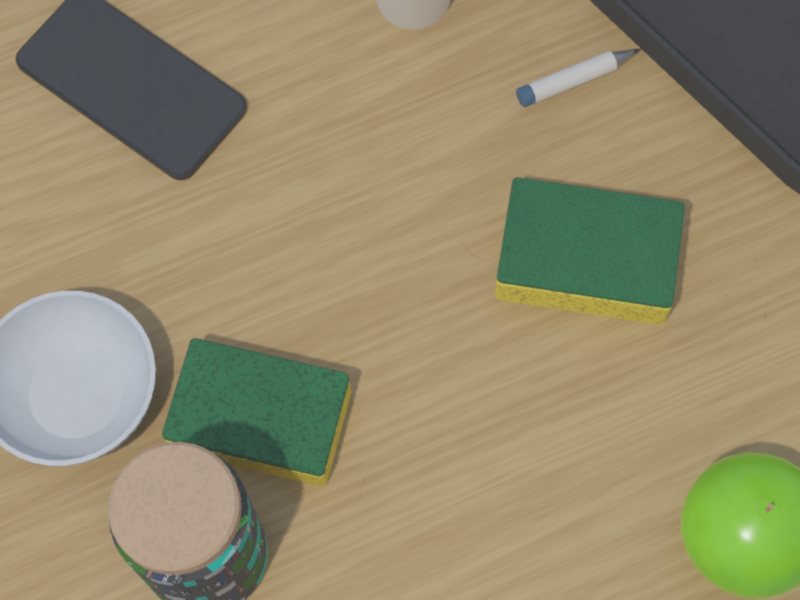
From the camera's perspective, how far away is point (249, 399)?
975mm

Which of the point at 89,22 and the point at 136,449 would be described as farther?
the point at 89,22

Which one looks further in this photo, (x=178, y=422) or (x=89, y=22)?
(x=89, y=22)

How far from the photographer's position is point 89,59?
3.550 ft

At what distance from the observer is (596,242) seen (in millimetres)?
1000

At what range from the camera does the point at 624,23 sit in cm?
108.1

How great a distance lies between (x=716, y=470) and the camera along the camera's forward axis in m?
0.93

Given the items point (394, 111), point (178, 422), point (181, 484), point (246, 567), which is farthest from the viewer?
point (394, 111)

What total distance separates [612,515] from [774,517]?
11.3cm

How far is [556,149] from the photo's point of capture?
3.487 feet

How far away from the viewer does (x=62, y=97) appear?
3.525 ft

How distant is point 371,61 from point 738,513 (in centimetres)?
39.2

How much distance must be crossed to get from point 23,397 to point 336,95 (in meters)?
0.28

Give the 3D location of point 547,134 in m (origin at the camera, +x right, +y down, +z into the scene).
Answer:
(0.097, -0.108, 1.067)

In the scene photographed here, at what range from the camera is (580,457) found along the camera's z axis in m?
0.99

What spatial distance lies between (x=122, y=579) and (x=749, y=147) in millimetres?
481

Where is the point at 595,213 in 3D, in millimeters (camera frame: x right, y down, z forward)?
(121, -53, 1007)
